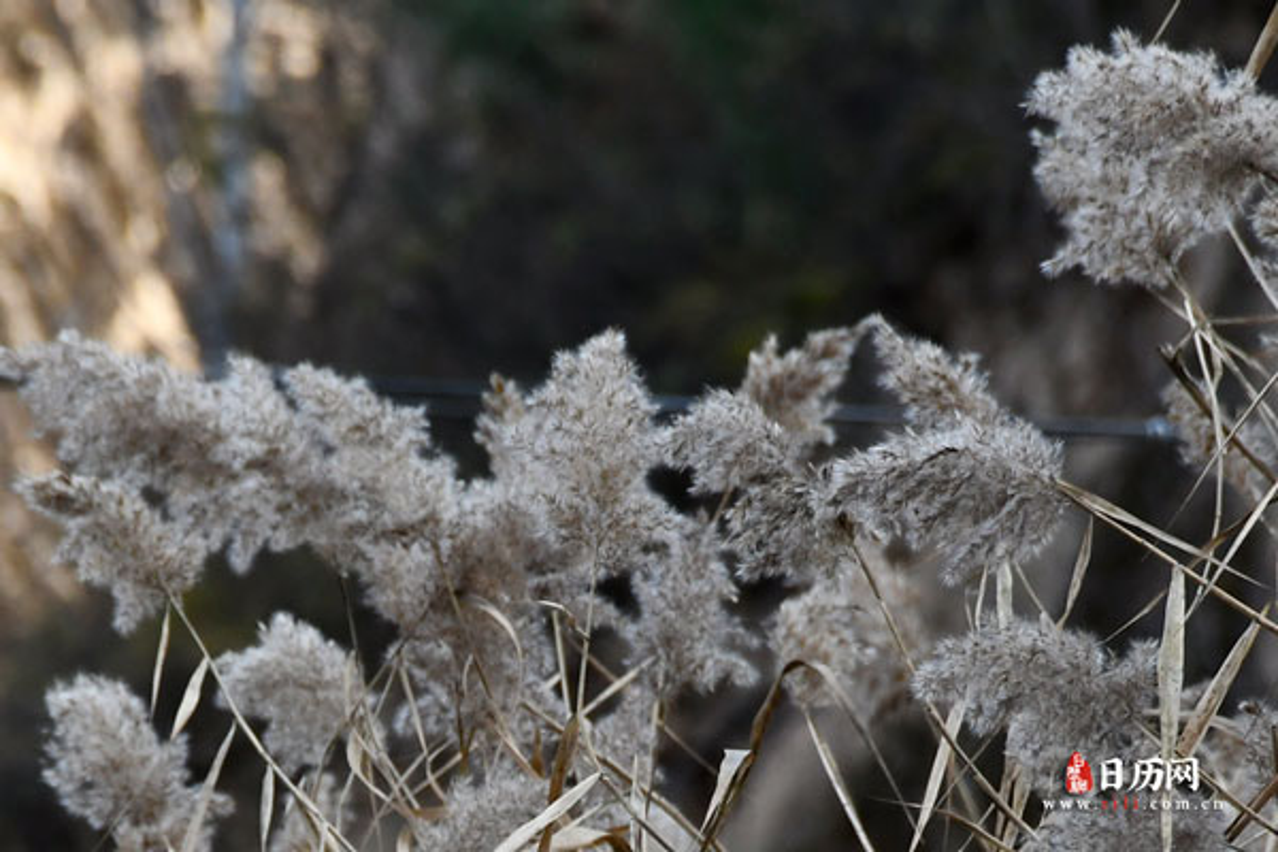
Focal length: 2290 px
depth of the dry grass blade at pixel (1078, 571)
In cm, please.
Answer:
250 cm
Report the longest visible dimension of the dry grass blade at pixel (1078, 571). In cm, please.
Answer:
12 cm
